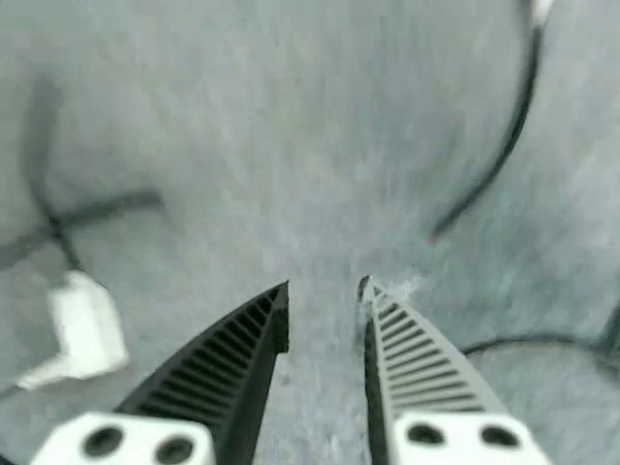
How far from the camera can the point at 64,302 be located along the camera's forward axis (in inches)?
9.53

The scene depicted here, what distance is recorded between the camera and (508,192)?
229mm

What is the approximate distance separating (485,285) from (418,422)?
0.174 m

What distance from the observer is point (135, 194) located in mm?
259

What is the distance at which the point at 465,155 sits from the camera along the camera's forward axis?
0.230m

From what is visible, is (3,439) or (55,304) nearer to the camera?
(55,304)

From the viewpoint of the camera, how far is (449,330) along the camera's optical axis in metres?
0.236

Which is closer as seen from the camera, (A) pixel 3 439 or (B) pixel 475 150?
(B) pixel 475 150

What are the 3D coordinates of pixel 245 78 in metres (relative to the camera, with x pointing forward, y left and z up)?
(0.244, 0.035, 0.086)

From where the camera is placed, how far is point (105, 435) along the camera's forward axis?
0.073m

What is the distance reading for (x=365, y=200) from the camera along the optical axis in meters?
0.239

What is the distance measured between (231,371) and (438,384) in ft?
0.143

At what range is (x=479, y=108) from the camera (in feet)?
0.747

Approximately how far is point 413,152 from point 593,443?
7.04 inches

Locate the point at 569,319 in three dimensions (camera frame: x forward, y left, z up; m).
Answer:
(0.226, -0.134, -0.044)

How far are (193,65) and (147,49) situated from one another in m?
0.029
